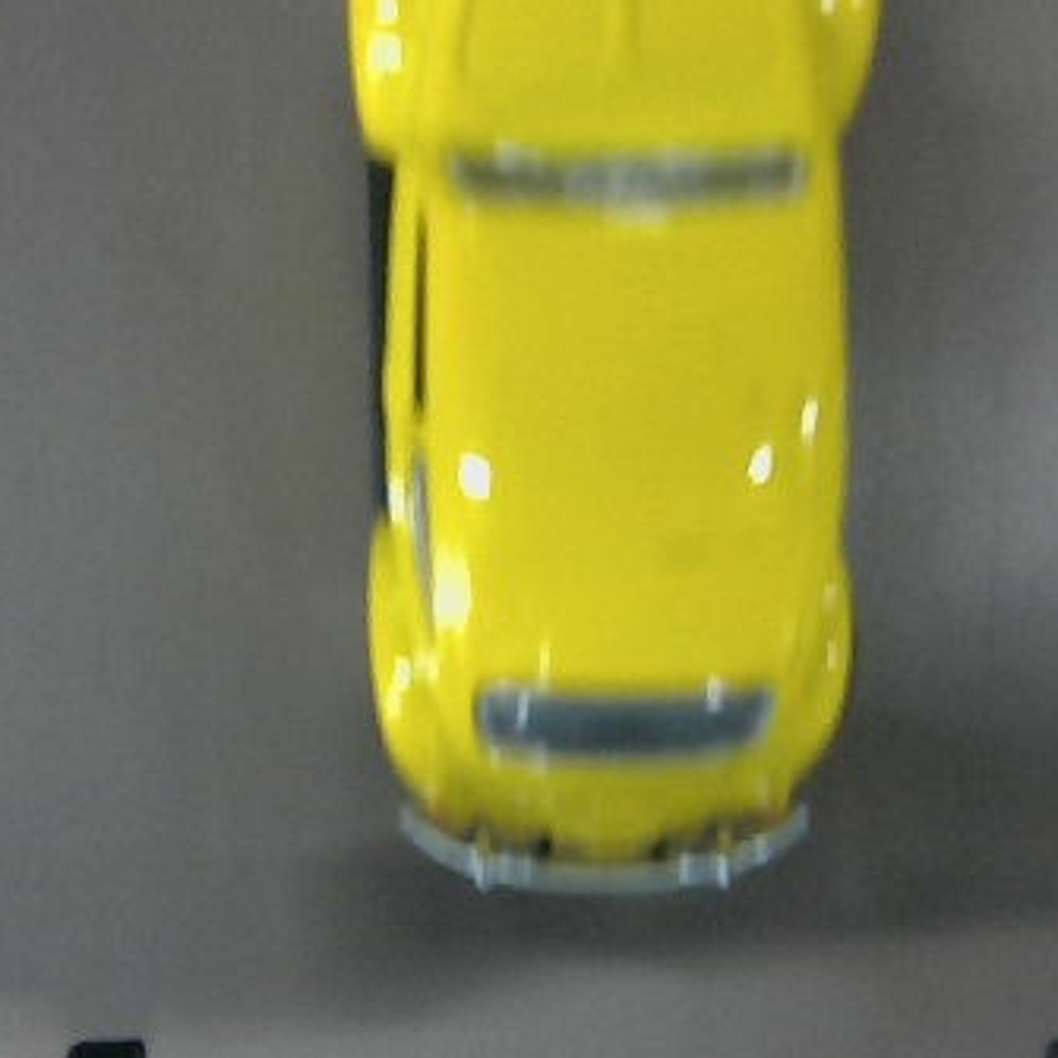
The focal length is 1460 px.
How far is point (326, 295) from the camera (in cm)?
15.7
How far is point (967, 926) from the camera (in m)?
0.170
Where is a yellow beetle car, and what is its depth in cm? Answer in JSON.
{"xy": [611, 361], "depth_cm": 12.5}
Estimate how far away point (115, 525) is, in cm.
16.2
